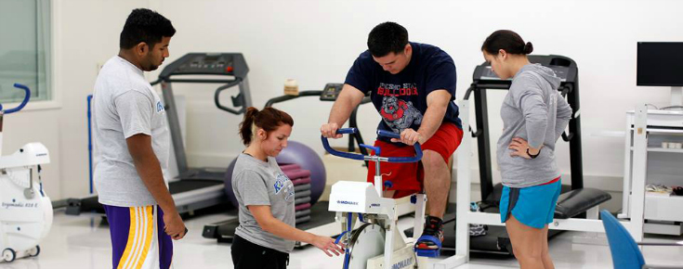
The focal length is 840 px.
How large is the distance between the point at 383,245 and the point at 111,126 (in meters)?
1.43

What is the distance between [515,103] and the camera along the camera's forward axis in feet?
11.8

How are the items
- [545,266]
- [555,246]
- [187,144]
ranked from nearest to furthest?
[545,266], [555,246], [187,144]

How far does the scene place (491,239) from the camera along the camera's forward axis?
18.6 feet

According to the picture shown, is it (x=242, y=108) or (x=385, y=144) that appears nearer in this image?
(x=385, y=144)

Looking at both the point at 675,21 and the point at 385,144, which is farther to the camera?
the point at 675,21

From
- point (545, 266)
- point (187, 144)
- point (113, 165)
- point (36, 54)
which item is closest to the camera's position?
point (113, 165)

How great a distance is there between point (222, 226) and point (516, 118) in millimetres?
3171

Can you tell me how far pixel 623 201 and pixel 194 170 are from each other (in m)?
4.08

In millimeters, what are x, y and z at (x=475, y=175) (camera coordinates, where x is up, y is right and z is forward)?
(-371, 1200, 7508)

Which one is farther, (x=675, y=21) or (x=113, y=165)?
(x=675, y=21)

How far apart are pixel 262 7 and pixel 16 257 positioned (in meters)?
3.62

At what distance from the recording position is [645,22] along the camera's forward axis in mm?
6879

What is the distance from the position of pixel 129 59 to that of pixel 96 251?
3204 millimetres

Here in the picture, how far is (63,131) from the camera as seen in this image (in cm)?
775

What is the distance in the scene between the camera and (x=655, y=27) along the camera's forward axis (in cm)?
685

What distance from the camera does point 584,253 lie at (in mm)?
5977

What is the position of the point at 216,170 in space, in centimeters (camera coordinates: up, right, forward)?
(-35, -122, 821)

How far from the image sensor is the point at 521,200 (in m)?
3.68

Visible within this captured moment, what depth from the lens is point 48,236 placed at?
653 cm

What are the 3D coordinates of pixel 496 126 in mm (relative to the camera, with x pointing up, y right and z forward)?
(70, 1374, 7410)

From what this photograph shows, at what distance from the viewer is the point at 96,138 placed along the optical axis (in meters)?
3.24

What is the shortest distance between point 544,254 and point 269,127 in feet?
4.84
